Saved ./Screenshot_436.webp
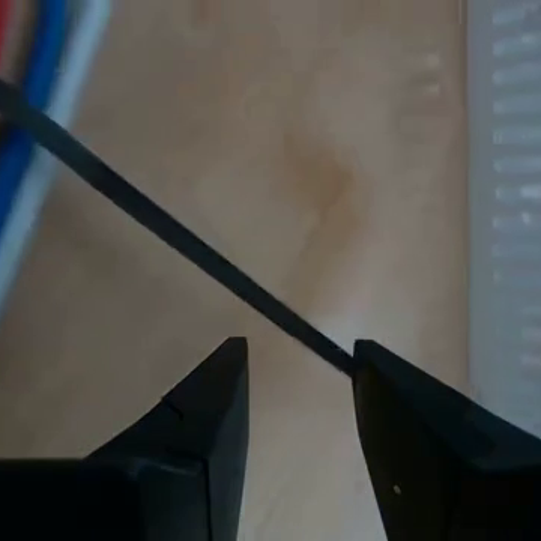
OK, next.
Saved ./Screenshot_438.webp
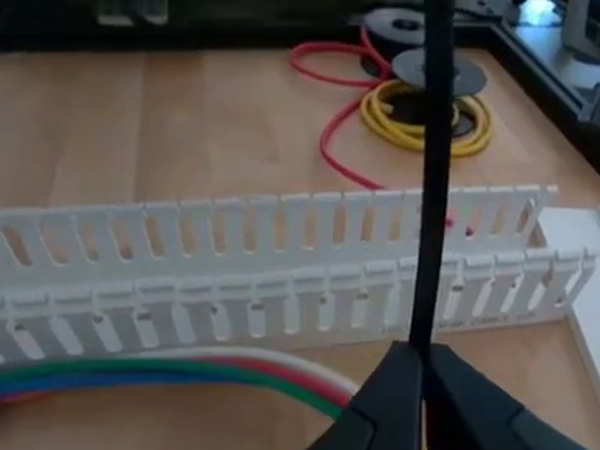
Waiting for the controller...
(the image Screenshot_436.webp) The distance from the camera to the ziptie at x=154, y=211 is 11.3 cm.
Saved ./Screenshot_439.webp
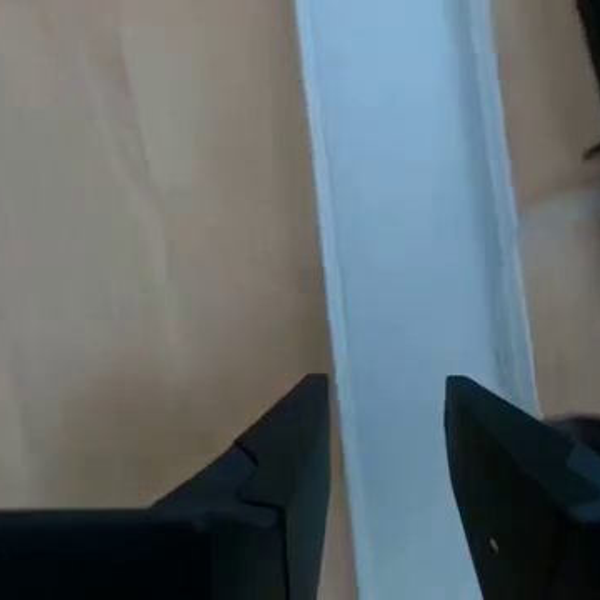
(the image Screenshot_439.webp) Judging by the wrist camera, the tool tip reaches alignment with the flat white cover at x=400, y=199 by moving up.
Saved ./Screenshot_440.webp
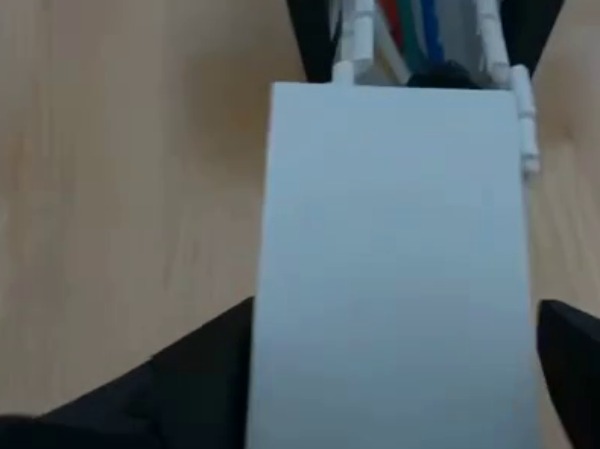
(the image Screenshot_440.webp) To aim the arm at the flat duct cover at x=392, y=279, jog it 0.4 cm left and 2.0 cm up.
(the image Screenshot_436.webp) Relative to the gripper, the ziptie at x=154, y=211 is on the left.
